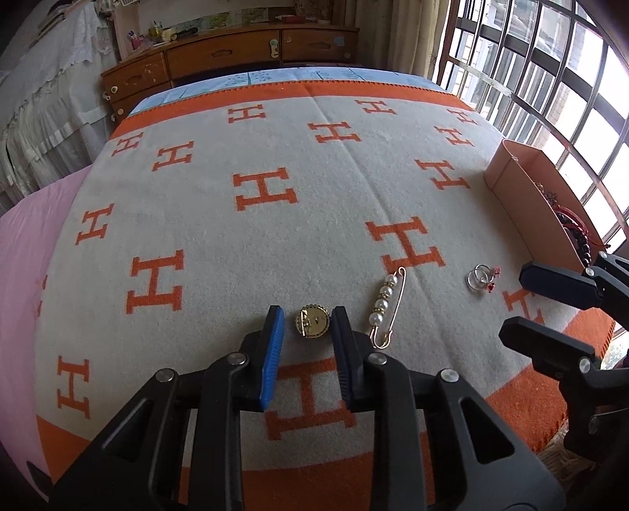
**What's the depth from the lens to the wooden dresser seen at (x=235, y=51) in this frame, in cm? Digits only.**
73.2

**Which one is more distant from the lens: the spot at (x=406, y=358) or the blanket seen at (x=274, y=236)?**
blanket seen at (x=274, y=236)

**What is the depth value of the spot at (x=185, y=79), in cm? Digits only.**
77.7

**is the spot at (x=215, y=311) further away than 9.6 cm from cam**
yes

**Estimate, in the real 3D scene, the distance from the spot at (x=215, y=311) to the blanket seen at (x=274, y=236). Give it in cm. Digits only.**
6.2

